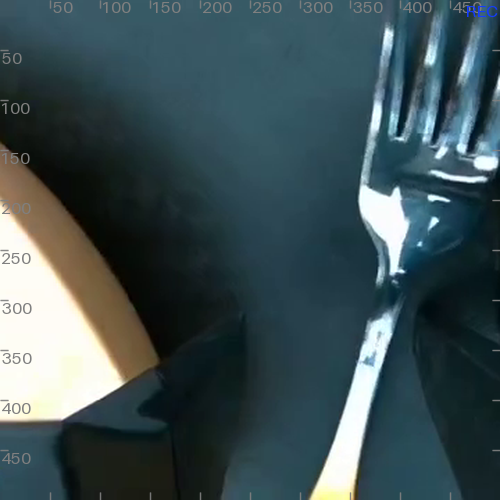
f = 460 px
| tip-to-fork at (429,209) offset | 0.8 inches to the right; 1.2 inches up; 0.2 inches back |
